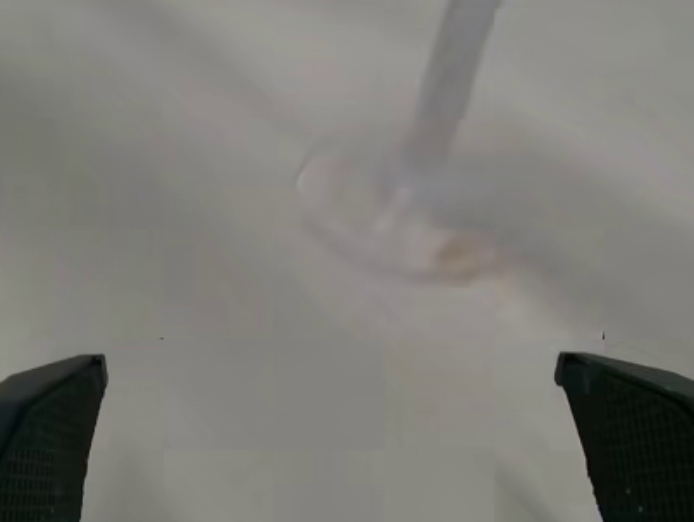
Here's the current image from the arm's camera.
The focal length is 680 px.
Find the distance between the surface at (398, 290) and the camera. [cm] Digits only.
18.6
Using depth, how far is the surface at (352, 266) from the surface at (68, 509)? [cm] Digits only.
11.9
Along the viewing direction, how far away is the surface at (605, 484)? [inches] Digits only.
3.6
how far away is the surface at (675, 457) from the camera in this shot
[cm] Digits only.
7.7
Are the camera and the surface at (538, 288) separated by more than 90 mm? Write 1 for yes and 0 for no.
1
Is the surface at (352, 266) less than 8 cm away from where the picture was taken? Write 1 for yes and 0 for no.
0
